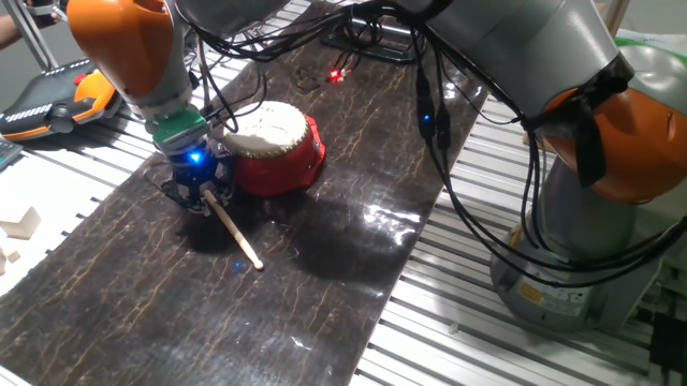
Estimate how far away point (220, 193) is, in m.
0.94
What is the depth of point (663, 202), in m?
0.50
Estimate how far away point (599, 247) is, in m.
0.65
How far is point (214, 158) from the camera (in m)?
0.89
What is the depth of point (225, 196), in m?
0.95
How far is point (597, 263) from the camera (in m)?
0.66
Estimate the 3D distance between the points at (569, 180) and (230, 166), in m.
0.59
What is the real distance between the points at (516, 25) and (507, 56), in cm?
3.2
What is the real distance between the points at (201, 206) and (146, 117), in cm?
22.5
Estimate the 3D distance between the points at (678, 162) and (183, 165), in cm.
69.4
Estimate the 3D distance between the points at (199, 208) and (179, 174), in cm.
9.4
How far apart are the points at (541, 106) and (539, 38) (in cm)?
6.9
